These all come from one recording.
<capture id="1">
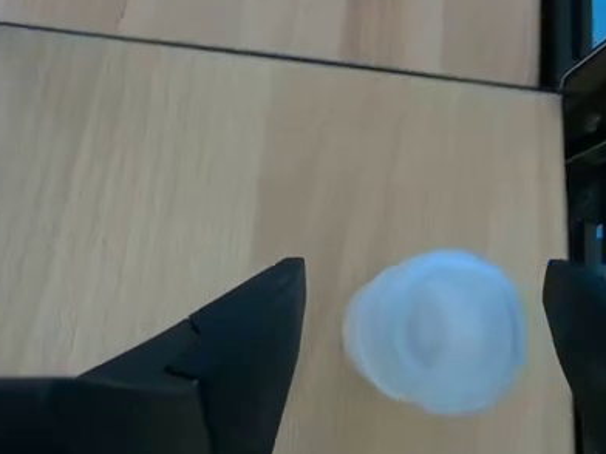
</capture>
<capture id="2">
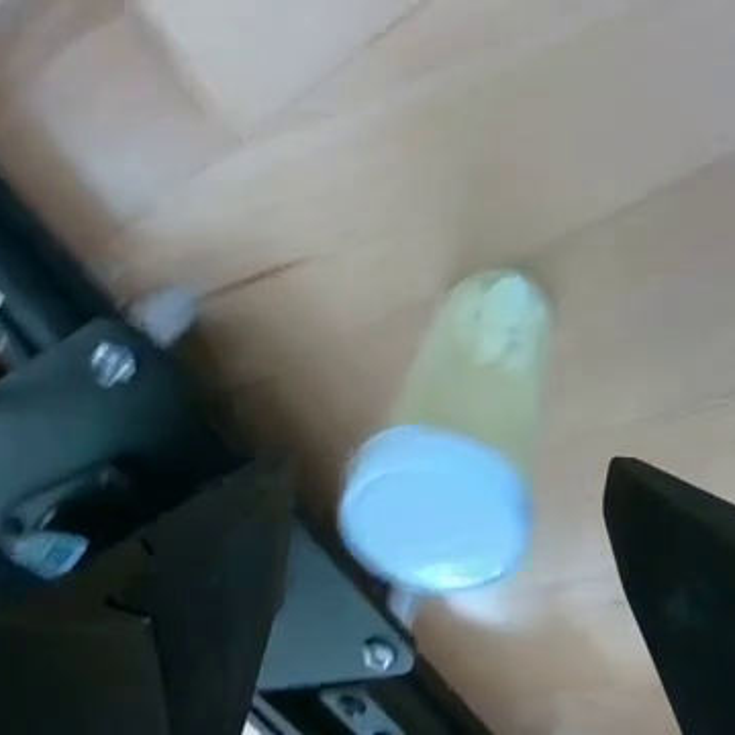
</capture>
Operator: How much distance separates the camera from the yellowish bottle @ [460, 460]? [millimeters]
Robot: About 90 mm.
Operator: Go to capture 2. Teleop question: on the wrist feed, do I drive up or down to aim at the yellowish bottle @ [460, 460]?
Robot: Up.
